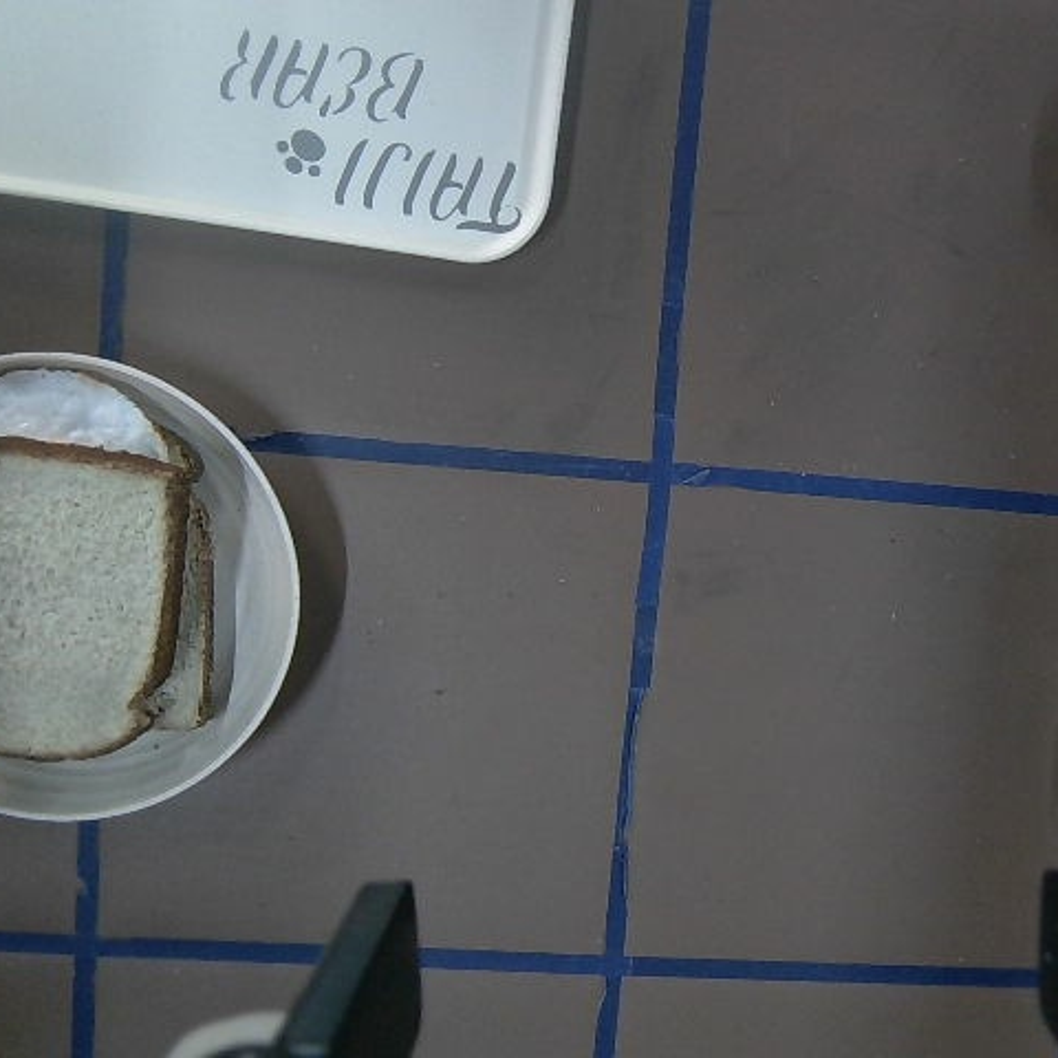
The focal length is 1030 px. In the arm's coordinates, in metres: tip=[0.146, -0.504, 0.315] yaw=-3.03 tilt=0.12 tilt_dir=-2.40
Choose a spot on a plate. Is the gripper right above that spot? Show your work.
Plate: at (267, 596)
Going straight down, the gripper lands at: (609, 627)
Offset right in the image: about -0.150 m
Offset up in the image: about 0.021 m
Image right, in the arm's axes = (cos(yaw), sin(yaw)) = (cos(-3.03), sin(-3.03)) = (-0.994, -0.111)
Image up, in the arm's axes = (-sin(yaw), cos(yaw)) = (0.111, -0.994)
Move = offset right * image right + offset up * image up = -0.150 * (-0.994, -0.111) + 0.021 * (0.111, -0.994) = (0.151, -0.004) m
Goal = tip + move = (0.146, -0.504) + (0.151, -0.004) = (0.297, -0.508) m
Distance to move = sqrt(0.151^2 + (-0.004)^2) = 0.151 m
Lined up (within 0.02 m)? 0.151 >= 0.02, so no
